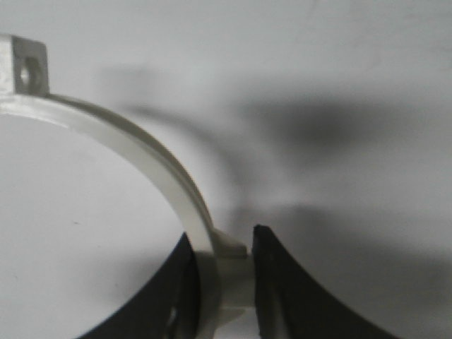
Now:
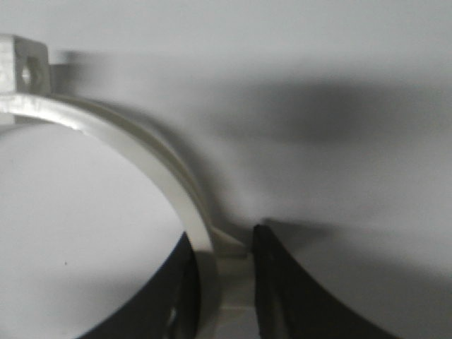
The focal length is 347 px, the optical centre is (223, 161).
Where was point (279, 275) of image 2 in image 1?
on the gripper
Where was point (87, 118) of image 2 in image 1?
moved
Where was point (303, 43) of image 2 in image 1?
[144, 52]
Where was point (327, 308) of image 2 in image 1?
on the gripper
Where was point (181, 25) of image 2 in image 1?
[56, 39]
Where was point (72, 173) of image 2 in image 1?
out of view
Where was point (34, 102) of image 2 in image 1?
moved
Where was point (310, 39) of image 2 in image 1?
[149, 50]
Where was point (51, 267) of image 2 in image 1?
out of view
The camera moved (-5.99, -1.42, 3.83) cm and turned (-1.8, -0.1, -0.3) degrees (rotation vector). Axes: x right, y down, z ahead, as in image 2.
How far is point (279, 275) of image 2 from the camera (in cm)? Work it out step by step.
Match in image 1: it moves with the camera, so can't triangulate
Depth by eye ≈ 8.3 cm
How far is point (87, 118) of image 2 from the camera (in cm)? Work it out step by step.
Match in image 1: it moved, so can't triangulate
Depth by eye ≈ 9.4 cm
